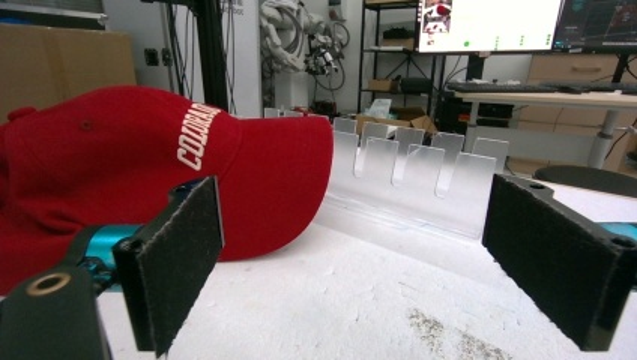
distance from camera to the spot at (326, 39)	330 centimetres
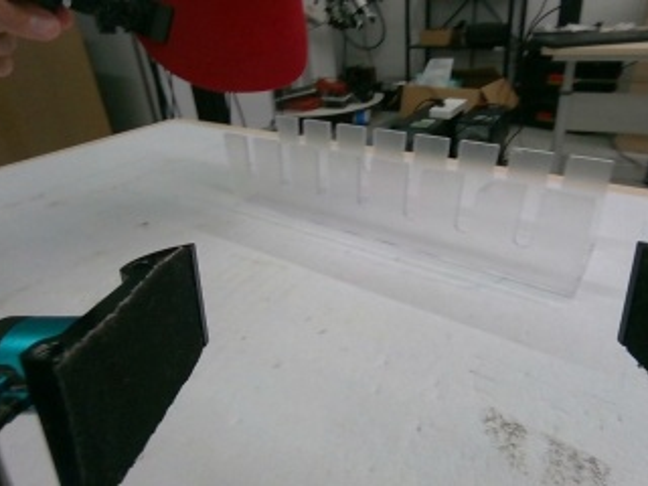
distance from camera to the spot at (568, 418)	18 centimetres
